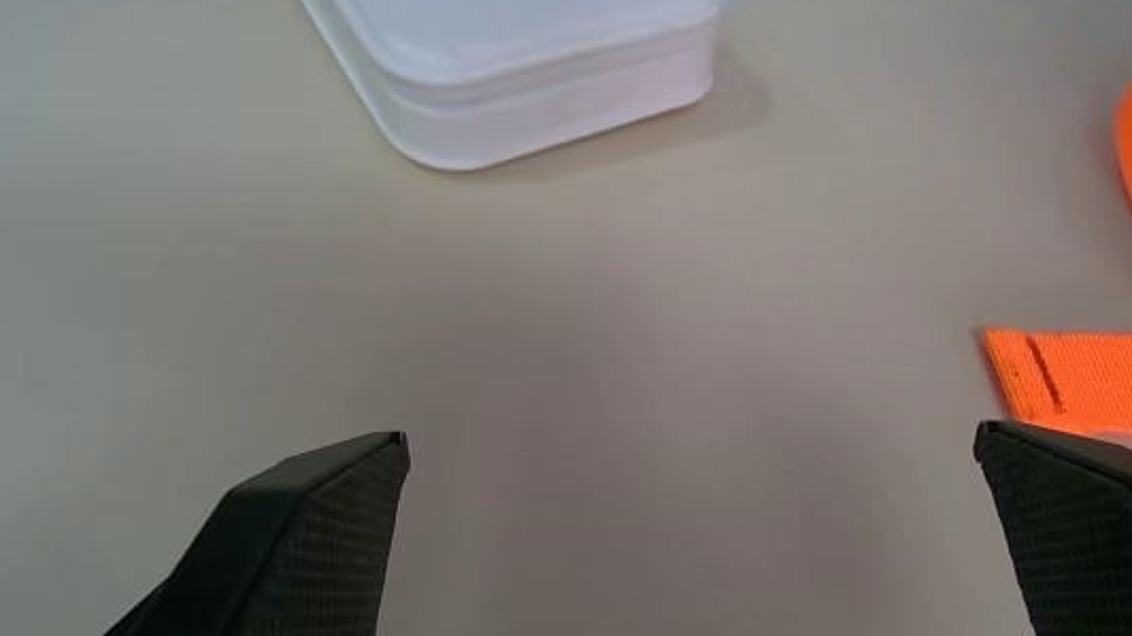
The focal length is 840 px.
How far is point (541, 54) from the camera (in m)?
0.169
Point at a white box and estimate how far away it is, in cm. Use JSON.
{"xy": [496, 20], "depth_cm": 17.0}
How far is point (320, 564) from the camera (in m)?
0.075
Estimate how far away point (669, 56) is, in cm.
18.7
